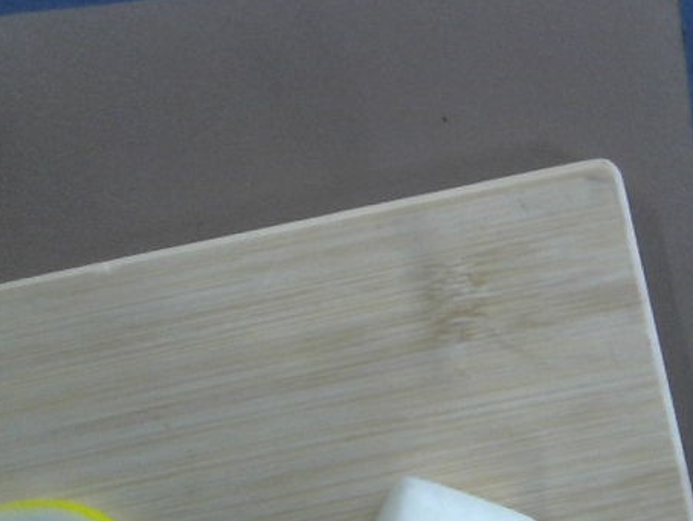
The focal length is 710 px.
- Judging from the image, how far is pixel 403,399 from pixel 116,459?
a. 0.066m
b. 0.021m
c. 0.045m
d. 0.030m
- a
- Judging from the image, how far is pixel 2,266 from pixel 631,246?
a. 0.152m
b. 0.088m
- a
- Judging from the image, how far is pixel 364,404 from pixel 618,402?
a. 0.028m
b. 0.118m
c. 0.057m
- c
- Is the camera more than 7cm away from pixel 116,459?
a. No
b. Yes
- b
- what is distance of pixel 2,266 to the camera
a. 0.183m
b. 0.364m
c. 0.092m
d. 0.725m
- a
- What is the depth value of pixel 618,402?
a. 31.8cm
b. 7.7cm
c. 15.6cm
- c
